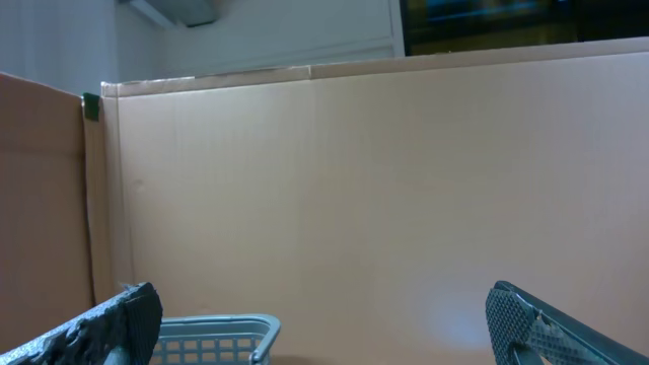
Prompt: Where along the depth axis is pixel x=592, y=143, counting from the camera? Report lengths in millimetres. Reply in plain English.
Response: Judging by eye, pixel x=592, y=143 is 721 millimeters from the camera.

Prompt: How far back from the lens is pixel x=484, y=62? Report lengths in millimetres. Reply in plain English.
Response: In this image, the depth of pixel x=484, y=62 is roughly 752 millimeters.

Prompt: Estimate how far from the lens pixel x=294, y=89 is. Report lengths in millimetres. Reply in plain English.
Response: In camera coordinates, pixel x=294, y=89 has a depth of 790 millimeters.

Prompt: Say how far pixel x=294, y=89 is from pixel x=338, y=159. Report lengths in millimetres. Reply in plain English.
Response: Between pixel x=294, y=89 and pixel x=338, y=159, the distance is 200 millimeters.

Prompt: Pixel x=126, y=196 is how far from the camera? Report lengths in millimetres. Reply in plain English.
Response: In camera coordinates, pixel x=126, y=196 has a depth of 815 millimeters.

